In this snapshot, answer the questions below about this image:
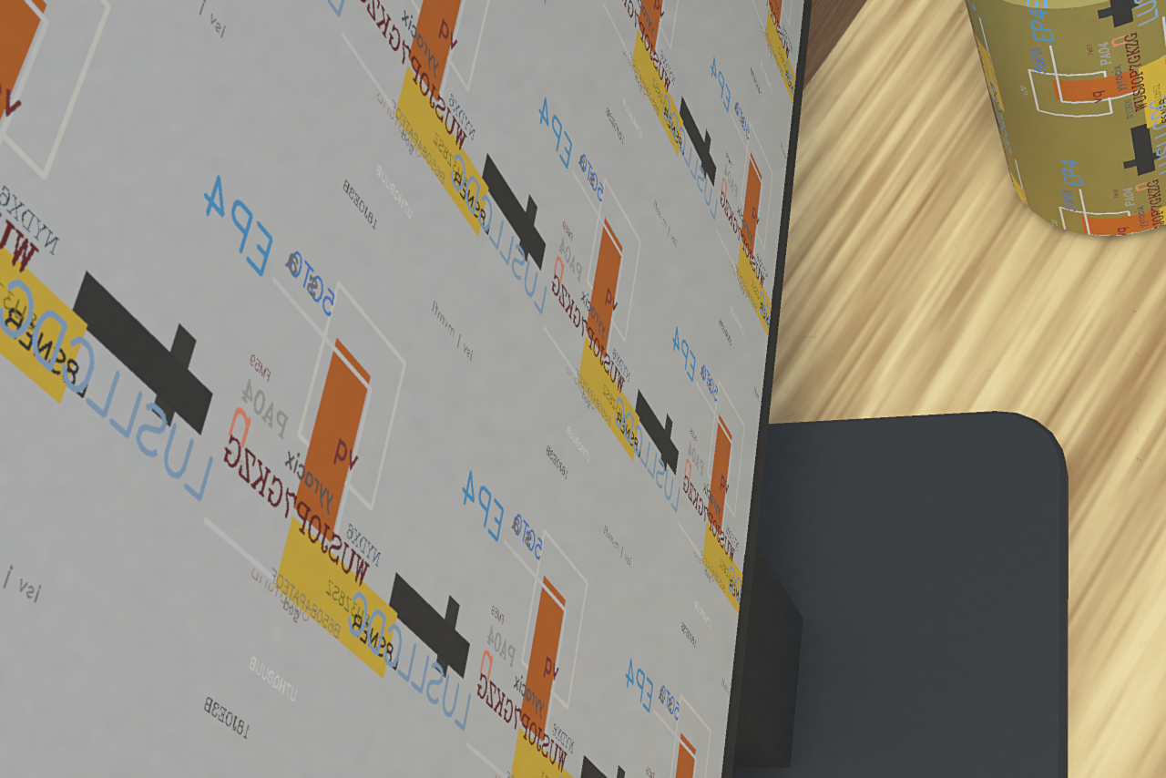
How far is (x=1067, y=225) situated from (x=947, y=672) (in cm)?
18.7

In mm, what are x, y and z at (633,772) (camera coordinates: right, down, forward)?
(12, 93, 415)

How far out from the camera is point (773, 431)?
0.651 metres

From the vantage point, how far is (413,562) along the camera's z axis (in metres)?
0.317

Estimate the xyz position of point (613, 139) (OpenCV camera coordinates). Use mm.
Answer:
(8, -63, 429)

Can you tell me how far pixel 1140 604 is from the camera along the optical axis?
1.885 ft

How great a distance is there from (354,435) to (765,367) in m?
0.266

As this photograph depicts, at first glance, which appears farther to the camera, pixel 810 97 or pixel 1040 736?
pixel 810 97

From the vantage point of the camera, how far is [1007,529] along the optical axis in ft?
1.953

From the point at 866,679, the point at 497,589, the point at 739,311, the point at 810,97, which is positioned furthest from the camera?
the point at 810,97

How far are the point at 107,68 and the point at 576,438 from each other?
0.176 m

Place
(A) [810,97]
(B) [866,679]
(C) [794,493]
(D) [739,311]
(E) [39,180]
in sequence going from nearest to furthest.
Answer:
(E) [39,180] → (D) [739,311] → (B) [866,679] → (C) [794,493] → (A) [810,97]

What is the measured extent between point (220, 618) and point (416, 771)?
0.069 m

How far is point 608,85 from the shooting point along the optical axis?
42.8 cm

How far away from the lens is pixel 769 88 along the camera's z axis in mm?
570

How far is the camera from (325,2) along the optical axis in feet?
0.984

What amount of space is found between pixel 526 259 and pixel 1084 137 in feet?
0.990

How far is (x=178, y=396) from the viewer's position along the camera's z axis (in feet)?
0.828

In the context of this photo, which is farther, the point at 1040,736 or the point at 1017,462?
the point at 1017,462

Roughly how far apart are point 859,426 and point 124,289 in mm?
432

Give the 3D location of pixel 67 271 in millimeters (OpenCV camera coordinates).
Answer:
(-70, -16, 231)

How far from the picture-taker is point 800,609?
60.8cm

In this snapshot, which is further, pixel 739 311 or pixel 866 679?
pixel 866 679
